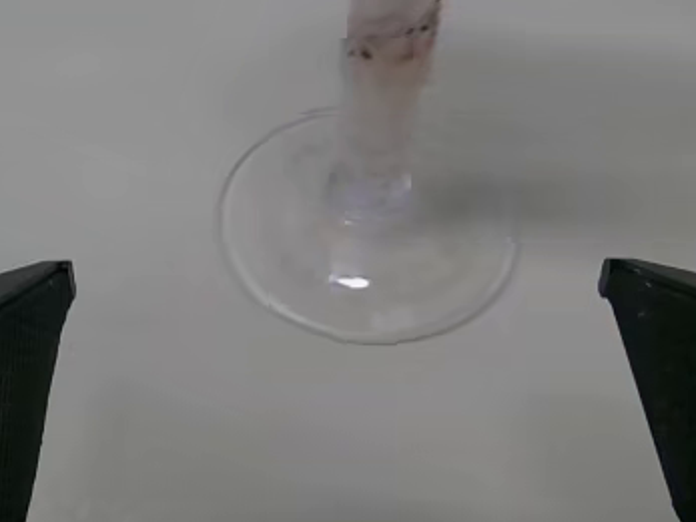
[request] How far off is the spot at pixel (317, 330) from whoever took this picture?
A. 16.5cm B. 35.8cm
[reply] A.
[request] How far from the camera would you say the spot at pixel (424, 264) is?
A. 11.1cm B. 18.0cm
[reply] B.
[request] Next, the distance between the spot at pixel (498, 272) and the spot at pixel (169, 514).
A. 3.4cm B. 5.5cm C. 9.0cm D. 2.1cm
[reply] C.
[request] Estimate the camera's range to the spot at pixel (169, 514).
A. 12.6cm B. 7.6cm
[reply] A.
[request] what is distance of the spot at pixel (35, 452) to the camera
A. 4.8cm B. 8.5cm C. 2.7cm
[reply] B.
[request] Straight-line distance, the spot at pixel (317, 330) to the spot at pixel (35, 452)?
A. 17.9cm B. 37.6cm C. 79.1cm D. 8.5cm
[reply] D.
[request] I want to know how far the spot at pixel (203, 249) is from the camera.
A. 8.5cm B. 17.5cm C. 4.1cm
[reply] B.
